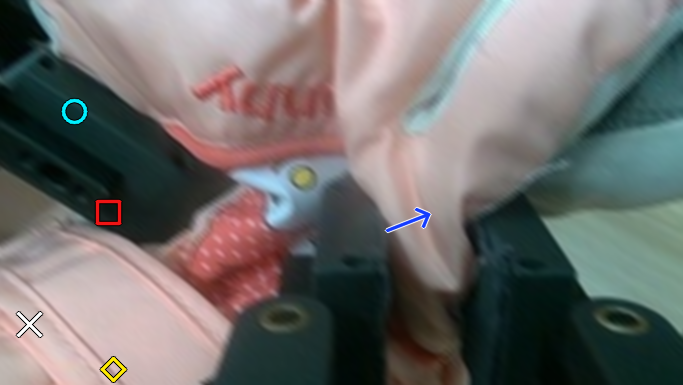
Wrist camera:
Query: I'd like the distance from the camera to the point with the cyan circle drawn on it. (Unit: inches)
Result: around 3.6 in
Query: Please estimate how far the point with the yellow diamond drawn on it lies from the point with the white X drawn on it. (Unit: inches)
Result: around 0.5 in
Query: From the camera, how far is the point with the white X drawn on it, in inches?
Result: around 3.3 in
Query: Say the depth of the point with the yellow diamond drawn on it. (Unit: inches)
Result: around 3.3 in
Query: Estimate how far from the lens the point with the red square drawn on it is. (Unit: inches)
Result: around 3.8 in
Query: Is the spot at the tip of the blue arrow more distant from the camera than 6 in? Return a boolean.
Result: false
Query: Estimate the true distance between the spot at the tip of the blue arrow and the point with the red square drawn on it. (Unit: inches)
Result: around 1.9 in
